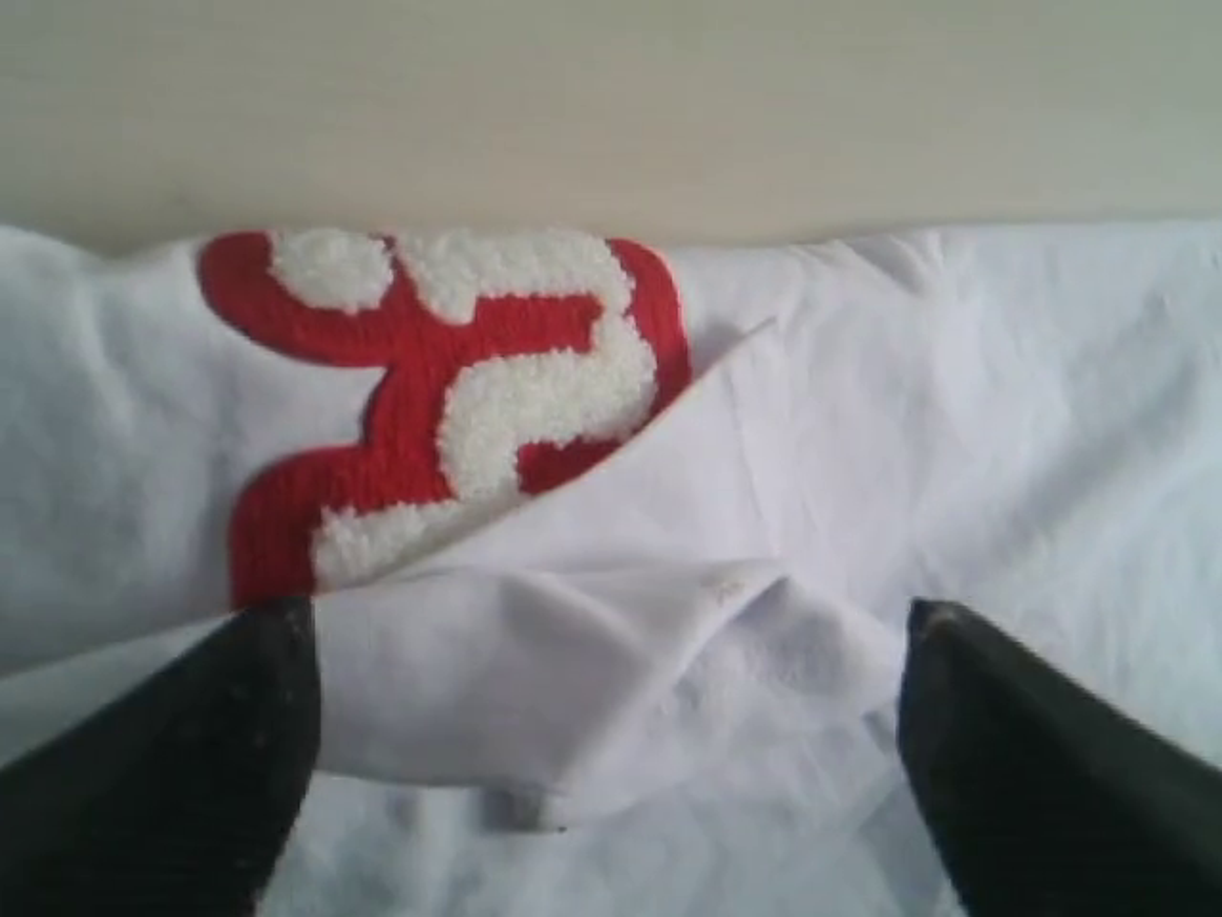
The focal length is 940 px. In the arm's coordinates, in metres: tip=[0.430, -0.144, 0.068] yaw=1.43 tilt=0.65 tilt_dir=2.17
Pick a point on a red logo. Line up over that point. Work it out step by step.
Red logo: pixel (449, 390)
Where the gripper would land: (495, 622)
Offset right in the image ~ -0.006 m
Offset up in the image ~ 0.038 m
Image right, in the arm's axes = (cos(yaw), sin(yaw)) = (cos(1.43), sin(1.43)) = (0.140, 0.990)
Image up, in the arm's axes = (-sin(yaw), cos(yaw)) = (-0.990, 0.140)
Move = offset right * image right + offset up * image up = -0.006 * (0.140, 0.990) + 0.038 * (-0.990, 0.140) = (-0.038, -0.001) m
Goal = tip + move = (0.430, -0.144) + (-0.038, -0.001) = (0.392, -0.145) m
Distance to move = sqrt((-0.038)**2 + (-0.001)**2) = 0.038 m
Lined up already (within 0.02 m)? 0.038 >= 0.02, so no
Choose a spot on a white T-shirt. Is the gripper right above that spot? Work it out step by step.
White T-shirt: pixel (631, 667)
Where the gripper would land: (495, 622)
Offset right in the image ~ 0.023 m
Offset up in the image ~ -0.009 m
Image right, in the arm's axes = (cos(yaw), sin(yaw)) = (cos(1.43), sin(1.43)) = (0.140, 0.990)
Image up, in the arm's axes = (-sin(yaw), cos(yaw)) = (-0.990, 0.140)
Move = offset right * image right + offset up * image up = 0.023 * (0.140, 0.990) + (-0.009) * (-0.990, 0.140) = (0.012, 0.022) m
Goal = tip + move = (0.430, -0.144) + (0.012, 0.022) = (0.442, -0.122) m
Distance to move = sqrt(0.012**2 + 0.022**2) = 0.025 m
Lined up (within 0.02 m)? 0.025 >= 0.02, so no
